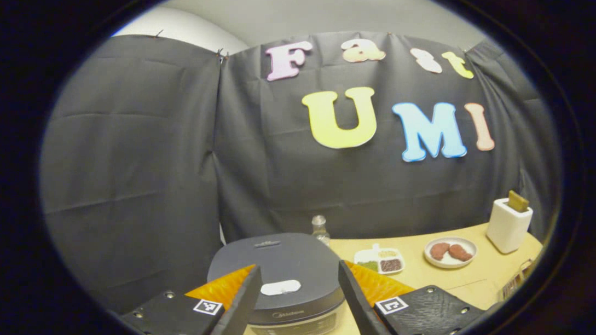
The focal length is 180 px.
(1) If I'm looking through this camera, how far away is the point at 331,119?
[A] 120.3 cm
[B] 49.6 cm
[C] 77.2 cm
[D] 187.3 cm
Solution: C
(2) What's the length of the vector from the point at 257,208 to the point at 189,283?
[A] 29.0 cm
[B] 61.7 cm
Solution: B
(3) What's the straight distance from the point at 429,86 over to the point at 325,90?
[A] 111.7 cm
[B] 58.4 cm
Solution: B
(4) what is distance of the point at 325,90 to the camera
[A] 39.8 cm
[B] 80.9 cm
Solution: B
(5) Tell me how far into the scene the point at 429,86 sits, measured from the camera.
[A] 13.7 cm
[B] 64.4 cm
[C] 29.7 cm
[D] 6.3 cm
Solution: B
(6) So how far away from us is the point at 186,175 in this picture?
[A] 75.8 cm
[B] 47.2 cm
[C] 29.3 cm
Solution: A
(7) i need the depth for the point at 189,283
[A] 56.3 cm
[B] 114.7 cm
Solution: A
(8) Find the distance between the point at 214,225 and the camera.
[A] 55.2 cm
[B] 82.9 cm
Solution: B
